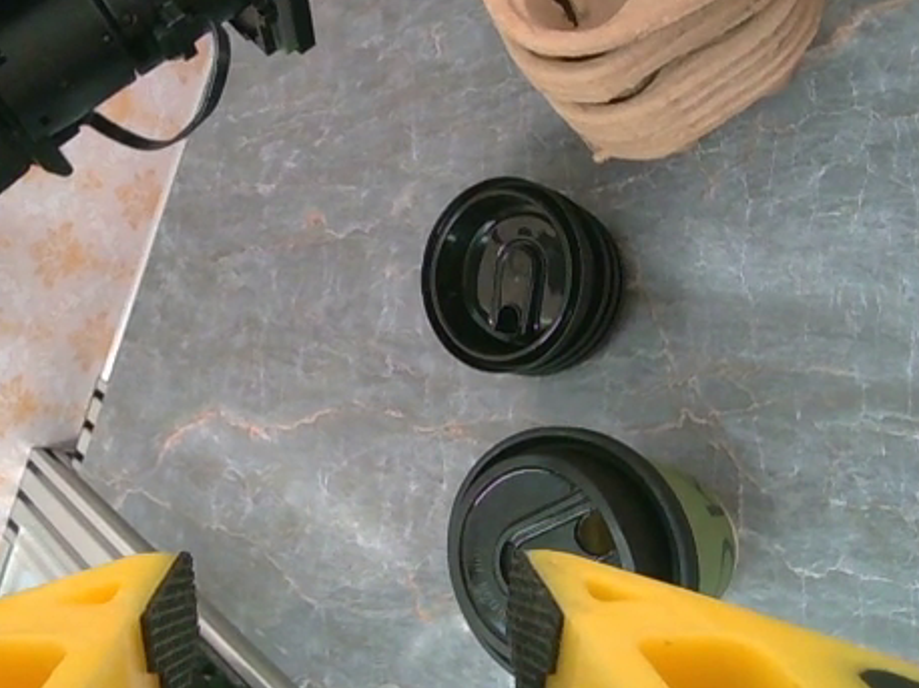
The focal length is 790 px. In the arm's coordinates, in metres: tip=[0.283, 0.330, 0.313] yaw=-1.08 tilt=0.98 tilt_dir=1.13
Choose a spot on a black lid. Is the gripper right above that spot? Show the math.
Black lid: at (568, 490)
Spot straight below the gripper: (846, 532)
Gap right in the picture: about -0.056 m
Gap up in the picture: about 0.015 m
Picture right, in the arm's axes = (cos(yaw), sin(yaw)) = (cos(-1.08), sin(-1.08)) = (0.471, -0.882)
Picture up, in the arm's axes = (-sin(yaw), cos(yaw)) = (0.882, 0.471)
Move = gap right * picture right + gap up * picture up = -0.056 * (0.471, -0.882) + 0.015 * (0.882, 0.471) = (-0.013, 0.056) m
Target = tip + move = (0.283, 0.330) + (-0.013, 0.056) = (0.270, 0.386) m
Distance to move = sqrt((-0.013)^2 + 0.056^2) = 0.057 m
Lined up (within 0.02 m)? 0.057 >= 0.02, so no
